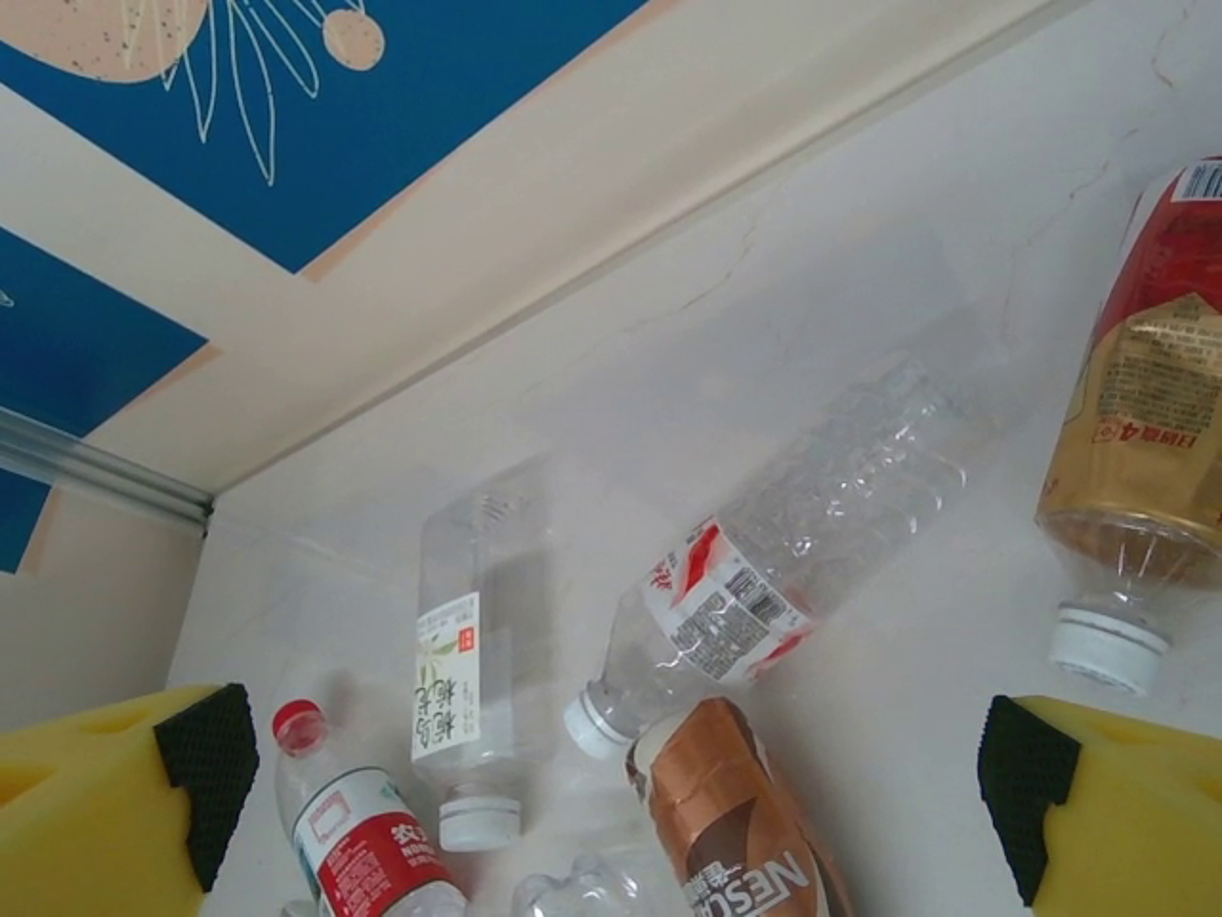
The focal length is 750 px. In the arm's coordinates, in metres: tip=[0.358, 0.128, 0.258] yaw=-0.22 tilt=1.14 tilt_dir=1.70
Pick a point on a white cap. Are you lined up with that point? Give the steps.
White cap: at (1110, 650)
Where the gripper would land if lowered straight down: (1028, 853)
Error right in the picture ≈ 0.047 m
Error up in the picture ≈ 0.051 m
Picture right, in the arm's axes = (cos(yaw), sin(yaw)) = (cos(-0.22), sin(-0.22)) = (0.976, -0.218)
Picture up, in the arm's axes = (-sin(yaw), cos(yaw)) = (0.218, 0.976)
Move = error right × picture right + error up × picture up = 0.047 × (0.976, -0.218) + 0.051 × (0.218, 0.976) = (0.057, 0.040) m
Target = tip + move = (0.358, 0.128) + (0.057, 0.040) = (0.415, 0.168) m
Distance to move = √(0.057² + 0.040²) = 0.070 m
Lined up (within 0.02 m)? 0.070 ≥ 0.02, so no
